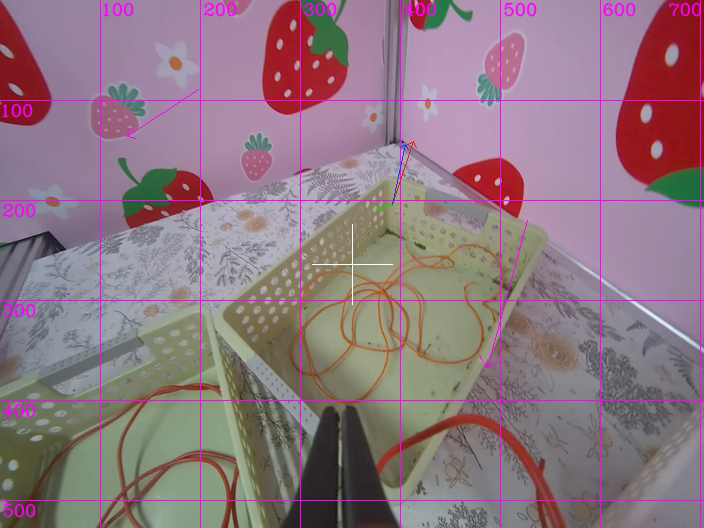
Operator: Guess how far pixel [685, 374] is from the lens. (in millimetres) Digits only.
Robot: 300
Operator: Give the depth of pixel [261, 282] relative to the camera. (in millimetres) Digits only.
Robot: 300
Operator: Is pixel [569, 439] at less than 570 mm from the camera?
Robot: Yes.
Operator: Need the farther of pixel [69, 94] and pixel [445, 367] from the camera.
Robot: pixel [69, 94]
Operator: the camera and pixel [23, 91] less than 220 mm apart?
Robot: No.
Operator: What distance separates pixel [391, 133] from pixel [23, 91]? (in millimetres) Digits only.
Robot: 641
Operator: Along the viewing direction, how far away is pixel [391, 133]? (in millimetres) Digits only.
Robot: 698
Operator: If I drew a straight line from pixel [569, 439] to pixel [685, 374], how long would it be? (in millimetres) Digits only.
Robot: 143
